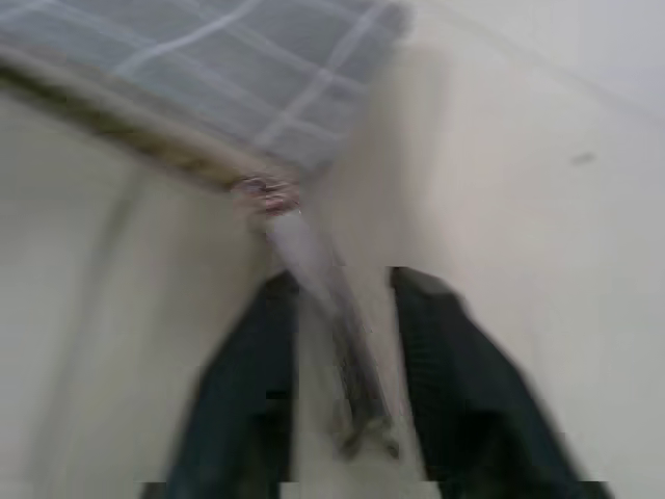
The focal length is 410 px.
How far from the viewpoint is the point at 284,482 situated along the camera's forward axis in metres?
0.071

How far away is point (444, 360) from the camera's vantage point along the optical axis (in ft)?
0.223

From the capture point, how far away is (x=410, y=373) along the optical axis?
7.9cm

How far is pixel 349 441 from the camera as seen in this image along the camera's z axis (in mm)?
85

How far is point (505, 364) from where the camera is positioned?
2.69 inches

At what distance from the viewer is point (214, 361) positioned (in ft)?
0.230

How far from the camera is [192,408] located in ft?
0.211

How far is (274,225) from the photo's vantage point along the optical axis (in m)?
0.093
